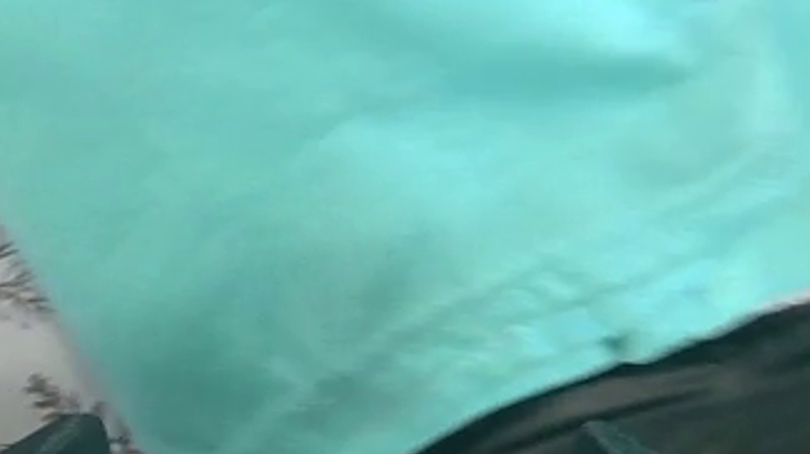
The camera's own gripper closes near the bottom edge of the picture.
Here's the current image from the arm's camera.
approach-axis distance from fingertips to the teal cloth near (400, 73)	6.1 centimeters
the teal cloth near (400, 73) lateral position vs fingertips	1.2 centimeters to the right
